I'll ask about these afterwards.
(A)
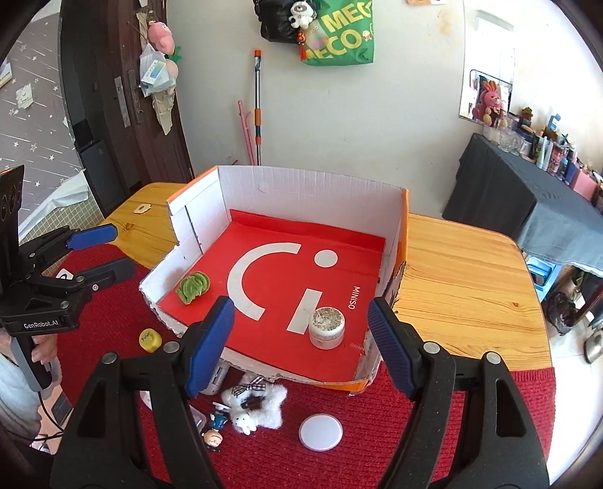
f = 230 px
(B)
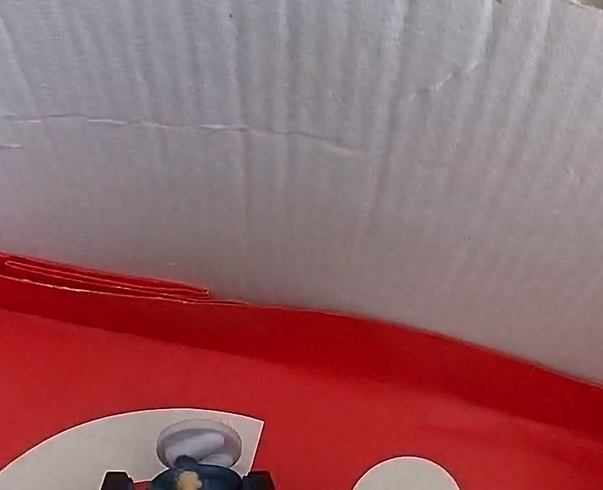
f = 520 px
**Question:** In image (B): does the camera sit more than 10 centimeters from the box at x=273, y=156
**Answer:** nope

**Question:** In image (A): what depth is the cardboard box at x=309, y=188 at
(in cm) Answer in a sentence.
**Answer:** The cardboard box at x=309, y=188 has a depth from the camera of 31.0 centimeters.

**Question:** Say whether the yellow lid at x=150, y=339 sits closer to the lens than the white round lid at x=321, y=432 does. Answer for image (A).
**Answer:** nope

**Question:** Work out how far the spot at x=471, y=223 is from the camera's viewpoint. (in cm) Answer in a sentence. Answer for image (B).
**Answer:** From the lens, the spot at x=471, y=223 is about 8.7 centimeters away.

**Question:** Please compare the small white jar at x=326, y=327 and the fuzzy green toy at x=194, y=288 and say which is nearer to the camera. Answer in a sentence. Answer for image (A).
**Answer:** In the comparison between the small white jar at x=326, y=327 and the fuzzy green toy at x=194, y=288, the closer to the camera is the small white jar.

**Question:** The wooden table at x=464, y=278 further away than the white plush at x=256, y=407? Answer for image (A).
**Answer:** yep

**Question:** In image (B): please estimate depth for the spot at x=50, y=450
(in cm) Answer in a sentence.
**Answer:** The camera is separated from the spot at x=50, y=450 by 12.0 centimeters.

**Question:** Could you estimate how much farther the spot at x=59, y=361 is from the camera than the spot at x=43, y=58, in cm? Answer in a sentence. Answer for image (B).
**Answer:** The front-to-back separation from the spot at x=43, y=58 back to the spot at x=59, y=361 is 6.0 centimeters.

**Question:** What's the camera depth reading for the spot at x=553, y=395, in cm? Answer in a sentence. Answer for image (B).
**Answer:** The distance from the camera to the spot at x=553, y=395 is 11.7 centimeters.

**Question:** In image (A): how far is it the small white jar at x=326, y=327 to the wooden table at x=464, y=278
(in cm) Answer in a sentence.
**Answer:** From the small white jar at x=326, y=327 to the wooden table at x=464, y=278 it is 23.5 centimeters.

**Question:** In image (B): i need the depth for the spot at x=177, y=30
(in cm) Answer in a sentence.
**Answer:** The picture puts the spot at x=177, y=30 at a depth of 7.0 centimeters.

